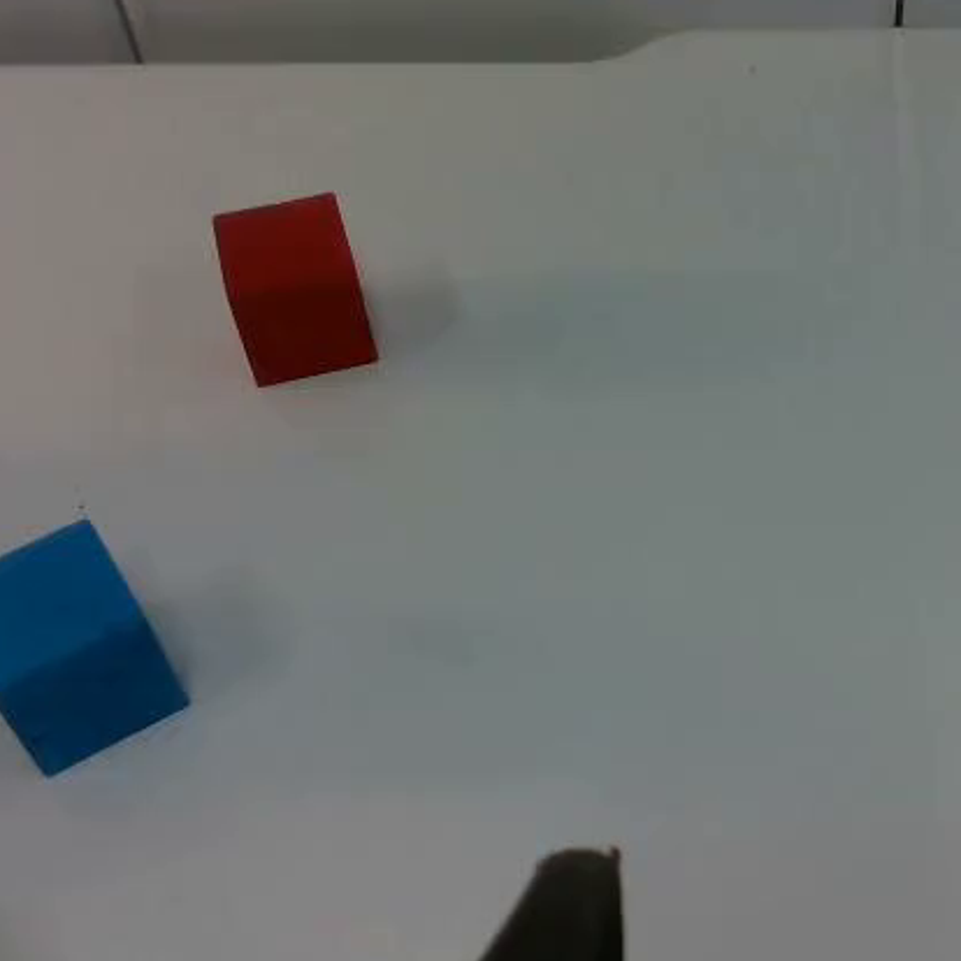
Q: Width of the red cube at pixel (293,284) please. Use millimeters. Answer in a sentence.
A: From the image, the width of the red cube at pixel (293,284) is estimated at 48mm.
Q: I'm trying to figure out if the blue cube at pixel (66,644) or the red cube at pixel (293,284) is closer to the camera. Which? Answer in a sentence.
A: The blue cube at pixel (66,644) and the red cube at pixel (293,284) differ in depth, and the closer of them is the blue cube.
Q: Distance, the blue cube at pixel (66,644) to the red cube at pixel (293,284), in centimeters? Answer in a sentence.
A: The vector from the blue cube at pixel (66,644) to the red cube at pixel (293,284) has a length of 17.2cm.
